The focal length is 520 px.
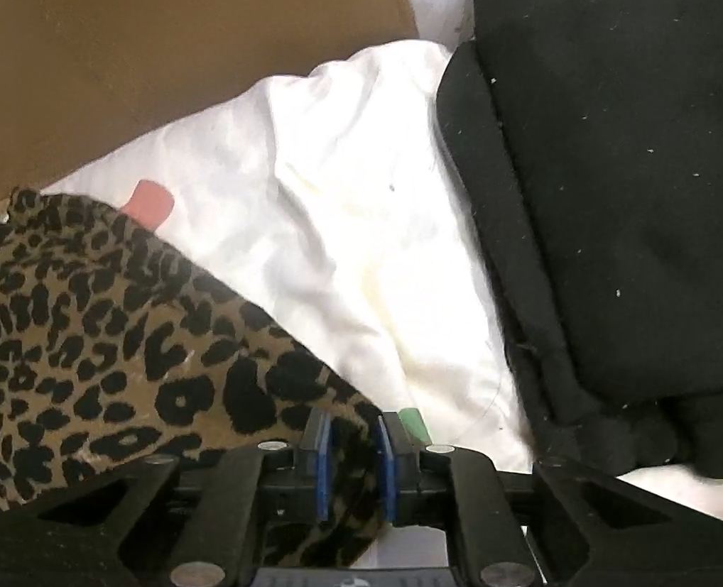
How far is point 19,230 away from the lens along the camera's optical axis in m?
0.313

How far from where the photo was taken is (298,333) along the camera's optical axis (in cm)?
22.6

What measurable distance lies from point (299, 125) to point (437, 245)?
0.370 feet

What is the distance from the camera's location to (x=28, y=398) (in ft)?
0.732

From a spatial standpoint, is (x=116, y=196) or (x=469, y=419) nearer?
(x=469, y=419)

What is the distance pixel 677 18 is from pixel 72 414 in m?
0.357

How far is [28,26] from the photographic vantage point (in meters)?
0.309

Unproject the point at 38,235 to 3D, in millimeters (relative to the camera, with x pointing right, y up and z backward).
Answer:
(-218, 39, -306)

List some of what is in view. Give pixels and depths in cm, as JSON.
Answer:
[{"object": "bedspread", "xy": [363, 214], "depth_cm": 24.5}, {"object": "leopard cloth", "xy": [78, 342], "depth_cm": 24.3}]

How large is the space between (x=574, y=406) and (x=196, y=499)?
132 mm

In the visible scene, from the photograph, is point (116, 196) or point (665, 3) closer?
point (665, 3)

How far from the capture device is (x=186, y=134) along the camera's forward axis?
346mm

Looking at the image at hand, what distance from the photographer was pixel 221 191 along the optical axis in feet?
0.983

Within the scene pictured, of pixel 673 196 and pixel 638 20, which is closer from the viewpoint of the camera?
pixel 673 196

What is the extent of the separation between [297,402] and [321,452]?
89mm

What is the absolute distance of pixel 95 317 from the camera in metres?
0.246

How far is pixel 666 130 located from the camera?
0.600 ft

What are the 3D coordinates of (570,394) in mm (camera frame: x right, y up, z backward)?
(71, -34, -167)
